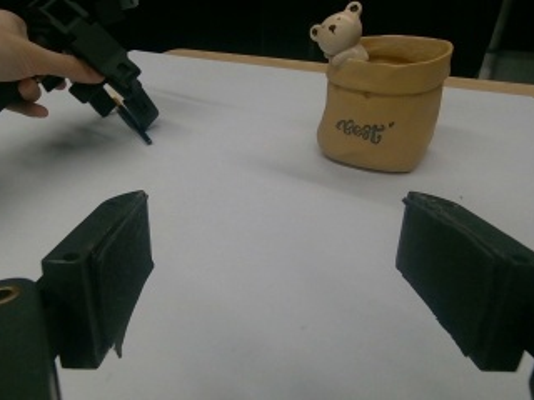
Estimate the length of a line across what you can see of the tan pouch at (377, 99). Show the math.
Real size: about 7.2 cm
Edge pixels: (327, 92), (437, 109)
Size in pixels = sqrt((437 - 327)^2 + (109 - 92)^2) = 111 px
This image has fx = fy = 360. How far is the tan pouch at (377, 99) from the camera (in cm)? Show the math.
Distance = focal length * real size / size in pixels = 360 * 7.2 / 111 = 23.4 cm
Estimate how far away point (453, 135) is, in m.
0.291
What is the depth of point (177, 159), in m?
0.309
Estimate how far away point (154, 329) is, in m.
0.175
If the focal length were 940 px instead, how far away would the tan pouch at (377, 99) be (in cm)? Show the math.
Distance = focal length * real size / size in pixels = 940 * 7.2 / 111 = 61.0 cm
